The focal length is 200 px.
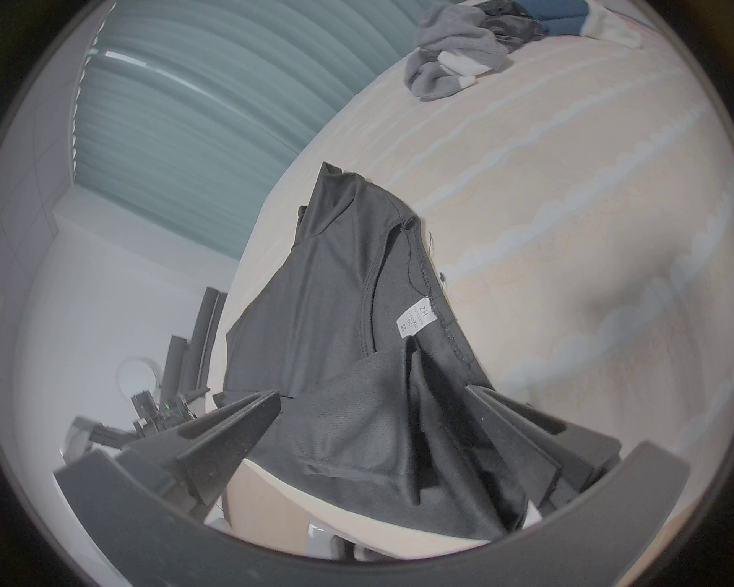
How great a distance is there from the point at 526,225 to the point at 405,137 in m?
0.229

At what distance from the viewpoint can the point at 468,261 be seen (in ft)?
0.411

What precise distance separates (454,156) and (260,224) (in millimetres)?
984

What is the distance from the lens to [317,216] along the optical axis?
0.990ft

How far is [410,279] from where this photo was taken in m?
0.150

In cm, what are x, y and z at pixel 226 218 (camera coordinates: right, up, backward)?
(-146.4, 78.6, -173.3)

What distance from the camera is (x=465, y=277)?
12.4 cm

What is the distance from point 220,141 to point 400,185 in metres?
1.797

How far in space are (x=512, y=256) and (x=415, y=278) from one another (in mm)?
69

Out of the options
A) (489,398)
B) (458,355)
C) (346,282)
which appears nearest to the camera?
(489,398)

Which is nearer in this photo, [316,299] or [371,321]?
[371,321]

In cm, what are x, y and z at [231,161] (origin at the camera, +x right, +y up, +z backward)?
(-110.4, 108.6, -123.3)

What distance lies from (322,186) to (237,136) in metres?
1.555

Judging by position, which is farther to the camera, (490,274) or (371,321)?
(371,321)

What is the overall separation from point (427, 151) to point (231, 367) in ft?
1.944

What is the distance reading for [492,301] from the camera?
0.107 metres

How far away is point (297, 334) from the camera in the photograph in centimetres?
23.7

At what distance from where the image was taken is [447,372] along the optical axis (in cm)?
10.8

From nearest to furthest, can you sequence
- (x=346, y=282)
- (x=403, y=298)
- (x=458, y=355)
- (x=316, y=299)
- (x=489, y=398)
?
(x=489, y=398) < (x=458, y=355) < (x=403, y=298) < (x=346, y=282) < (x=316, y=299)

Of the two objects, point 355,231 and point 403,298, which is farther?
point 355,231

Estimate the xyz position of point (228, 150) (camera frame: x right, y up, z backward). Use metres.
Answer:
(-1.099, 1.133, -1.150)

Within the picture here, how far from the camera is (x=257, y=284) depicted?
47.4 cm

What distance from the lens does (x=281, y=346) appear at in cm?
25.9
